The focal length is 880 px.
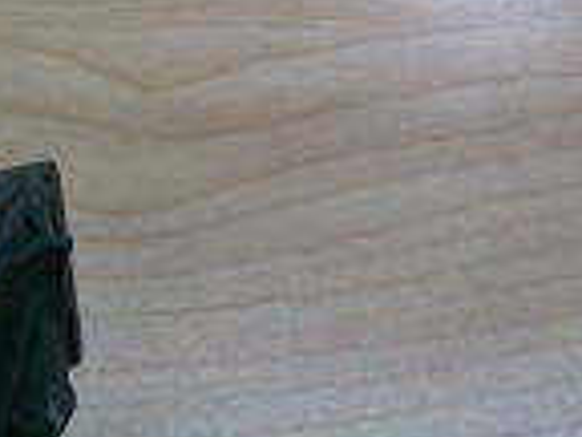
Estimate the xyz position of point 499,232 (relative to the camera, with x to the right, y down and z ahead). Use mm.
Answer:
(32, 2, 133)

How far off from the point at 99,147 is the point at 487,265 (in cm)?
6.2

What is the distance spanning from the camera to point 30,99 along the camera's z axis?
0.146m

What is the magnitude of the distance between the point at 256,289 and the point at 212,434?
0.071 feet

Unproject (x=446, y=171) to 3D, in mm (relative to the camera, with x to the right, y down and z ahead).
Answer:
(25, -8, 139)

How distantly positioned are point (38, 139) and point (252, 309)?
0.045 meters

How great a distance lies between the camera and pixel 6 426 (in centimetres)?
7.9

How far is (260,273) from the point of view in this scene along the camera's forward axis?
129 mm

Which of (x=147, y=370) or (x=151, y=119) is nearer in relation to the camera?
(x=147, y=370)

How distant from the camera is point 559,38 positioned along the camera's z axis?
0.515 feet

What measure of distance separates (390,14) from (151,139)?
0.164ft

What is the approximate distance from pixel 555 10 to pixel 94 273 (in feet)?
0.316

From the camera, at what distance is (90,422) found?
0.116 m

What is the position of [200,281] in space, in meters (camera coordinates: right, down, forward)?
(-0.012, 0.009, 0.128)

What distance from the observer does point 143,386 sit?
11.9 centimetres

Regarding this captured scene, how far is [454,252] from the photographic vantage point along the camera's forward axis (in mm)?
131

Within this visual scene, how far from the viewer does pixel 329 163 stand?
0.140 meters

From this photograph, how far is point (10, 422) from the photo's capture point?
80 millimetres

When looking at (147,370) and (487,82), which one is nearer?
(147,370)

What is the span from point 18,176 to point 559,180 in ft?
0.290
